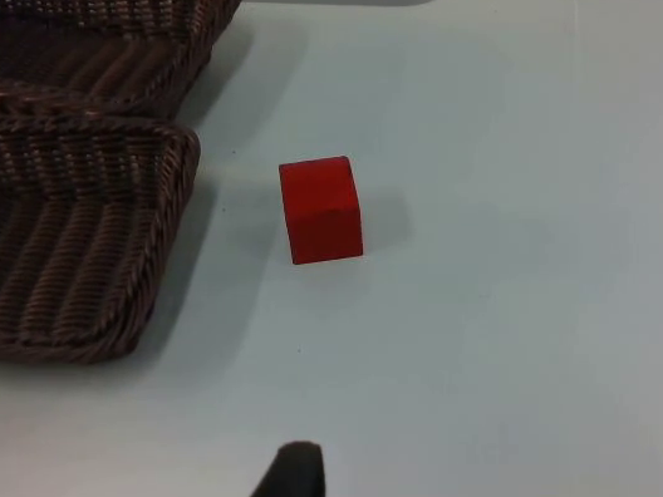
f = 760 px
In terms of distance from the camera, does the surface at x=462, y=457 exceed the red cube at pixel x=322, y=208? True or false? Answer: false
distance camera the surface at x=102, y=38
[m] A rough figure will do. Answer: Close to 0.70 meters.
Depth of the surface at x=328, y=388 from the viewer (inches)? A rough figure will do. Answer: Its depth is about 18 inches.
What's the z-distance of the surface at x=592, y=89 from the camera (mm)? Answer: 621 millimeters or so.
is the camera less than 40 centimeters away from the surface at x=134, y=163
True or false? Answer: false
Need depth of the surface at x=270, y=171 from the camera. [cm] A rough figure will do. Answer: Around 59 centimeters.
